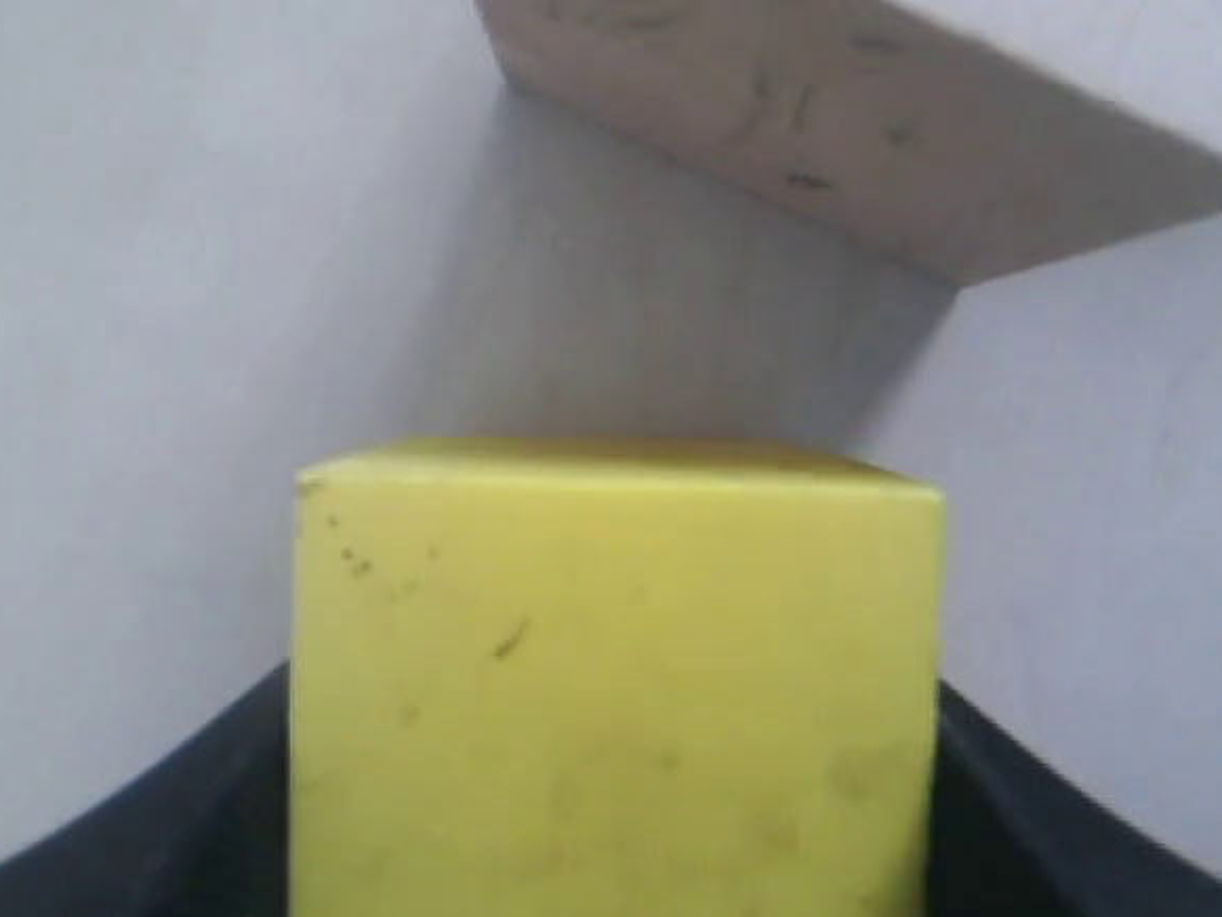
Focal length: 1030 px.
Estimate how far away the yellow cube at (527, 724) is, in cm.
9.2
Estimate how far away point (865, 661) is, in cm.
9.2
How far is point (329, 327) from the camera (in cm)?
16.2
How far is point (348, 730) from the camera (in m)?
0.089
